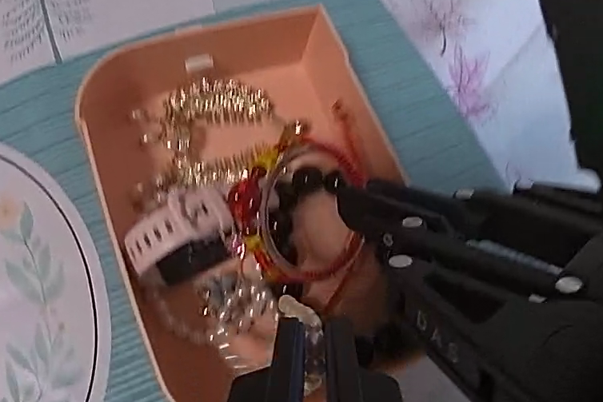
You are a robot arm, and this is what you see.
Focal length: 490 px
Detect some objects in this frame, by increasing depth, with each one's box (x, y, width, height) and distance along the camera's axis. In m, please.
- red bracelet: [254, 137, 110, 146], 0.225 m
- black bead bracelet: [268, 166, 74, 100], 0.249 m

